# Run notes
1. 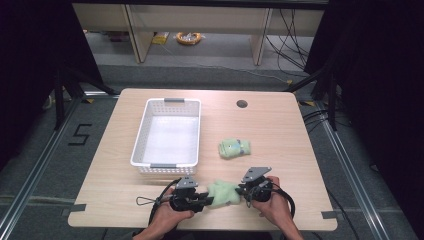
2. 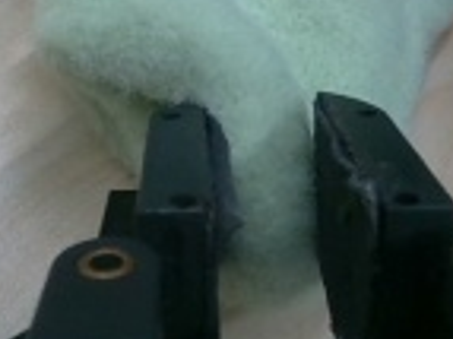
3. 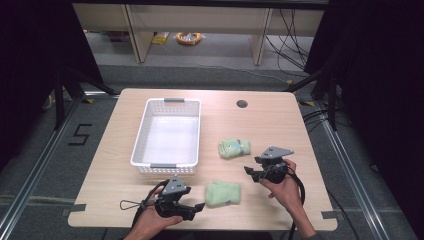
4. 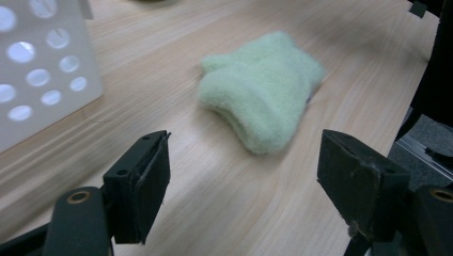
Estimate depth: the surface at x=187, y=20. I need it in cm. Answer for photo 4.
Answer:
21.7
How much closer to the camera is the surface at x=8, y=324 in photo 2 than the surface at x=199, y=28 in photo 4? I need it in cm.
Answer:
11.0
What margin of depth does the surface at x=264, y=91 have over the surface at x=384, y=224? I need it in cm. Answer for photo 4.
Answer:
8.7
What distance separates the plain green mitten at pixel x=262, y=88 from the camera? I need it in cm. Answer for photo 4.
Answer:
15.5
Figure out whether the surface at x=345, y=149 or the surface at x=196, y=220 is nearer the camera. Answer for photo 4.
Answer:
surface at x=345, y=149
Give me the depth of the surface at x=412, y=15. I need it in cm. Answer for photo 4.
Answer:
33.1
